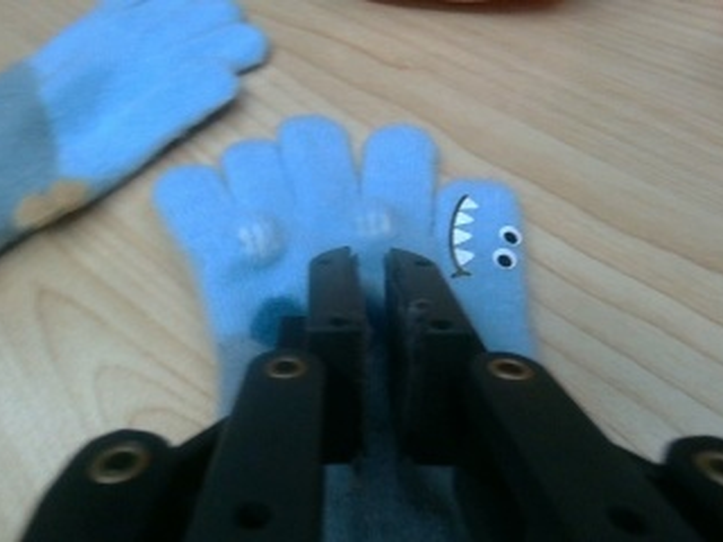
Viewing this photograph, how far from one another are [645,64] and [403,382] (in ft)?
0.475

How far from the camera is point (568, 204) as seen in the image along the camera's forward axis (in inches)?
5.24

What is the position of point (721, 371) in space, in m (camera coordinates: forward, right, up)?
(0.109, 0.075, -0.021)

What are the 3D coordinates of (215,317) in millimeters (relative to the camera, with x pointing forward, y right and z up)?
(100, -31, -10)

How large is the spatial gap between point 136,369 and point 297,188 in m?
0.057

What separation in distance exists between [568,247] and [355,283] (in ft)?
0.217

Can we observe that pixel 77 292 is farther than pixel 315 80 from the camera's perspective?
No

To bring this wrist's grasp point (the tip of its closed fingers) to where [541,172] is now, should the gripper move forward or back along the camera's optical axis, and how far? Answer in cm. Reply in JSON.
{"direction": "forward", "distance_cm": 2.7}

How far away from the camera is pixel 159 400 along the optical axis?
10.7cm

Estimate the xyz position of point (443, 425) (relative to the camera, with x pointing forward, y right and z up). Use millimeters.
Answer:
(75, 12, -23)

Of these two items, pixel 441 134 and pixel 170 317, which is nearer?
pixel 170 317

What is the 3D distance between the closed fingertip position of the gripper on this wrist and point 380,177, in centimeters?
3.0

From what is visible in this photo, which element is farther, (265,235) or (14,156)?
(14,156)

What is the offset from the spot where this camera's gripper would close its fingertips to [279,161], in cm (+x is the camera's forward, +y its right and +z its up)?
(1.4, -2.1, 3.5)

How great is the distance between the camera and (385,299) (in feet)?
0.309

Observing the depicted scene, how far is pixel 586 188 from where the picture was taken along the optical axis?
0.136 metres

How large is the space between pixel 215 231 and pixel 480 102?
9.4cm

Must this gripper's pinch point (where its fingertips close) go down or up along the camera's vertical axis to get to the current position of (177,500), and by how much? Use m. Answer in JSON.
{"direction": "down", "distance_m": 0.020}

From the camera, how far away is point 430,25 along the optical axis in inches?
7.00

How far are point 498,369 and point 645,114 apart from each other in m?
0.117

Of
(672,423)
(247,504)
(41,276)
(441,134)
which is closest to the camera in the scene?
(247,504)

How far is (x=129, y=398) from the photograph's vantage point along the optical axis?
10.7 cm

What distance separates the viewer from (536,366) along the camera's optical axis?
0.071 meters

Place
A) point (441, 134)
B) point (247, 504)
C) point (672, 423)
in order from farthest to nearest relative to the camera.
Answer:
point (441, 134) > point (672, 423) > point (247, 504)

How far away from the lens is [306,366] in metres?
0.069

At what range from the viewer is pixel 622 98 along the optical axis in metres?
0.154

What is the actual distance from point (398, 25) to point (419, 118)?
0.049 m
